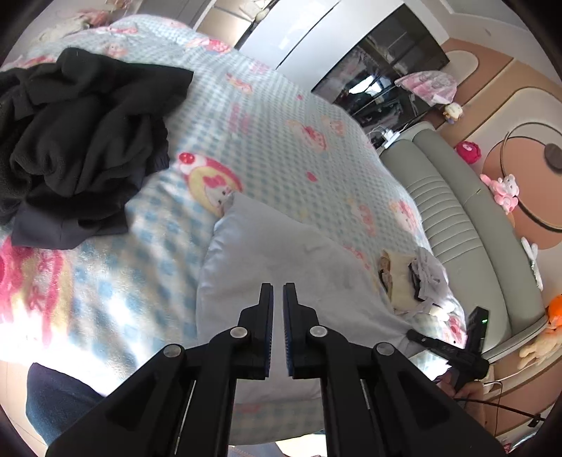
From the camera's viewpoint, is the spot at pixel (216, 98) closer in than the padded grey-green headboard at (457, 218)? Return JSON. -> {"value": true}
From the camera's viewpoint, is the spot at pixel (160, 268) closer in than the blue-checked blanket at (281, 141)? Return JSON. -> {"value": true}
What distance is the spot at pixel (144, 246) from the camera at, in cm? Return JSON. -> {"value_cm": 19.0}
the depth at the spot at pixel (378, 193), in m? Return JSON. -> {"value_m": 0.753}
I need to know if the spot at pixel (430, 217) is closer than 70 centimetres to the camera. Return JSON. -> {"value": false}
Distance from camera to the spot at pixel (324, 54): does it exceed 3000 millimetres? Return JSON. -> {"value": false}
